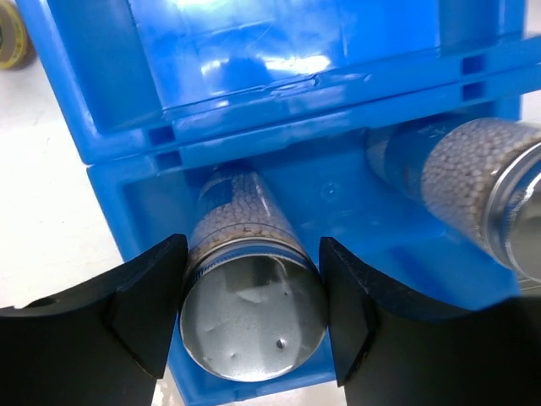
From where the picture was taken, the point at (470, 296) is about 0.217 metres away.
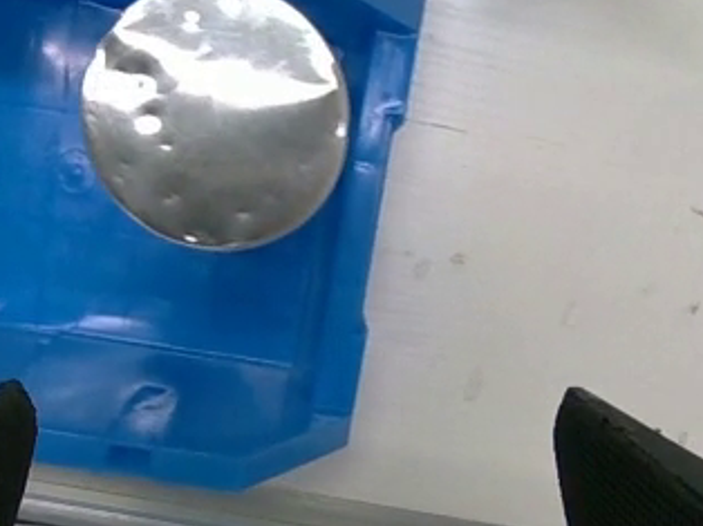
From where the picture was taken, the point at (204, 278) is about 0.341 metres away.
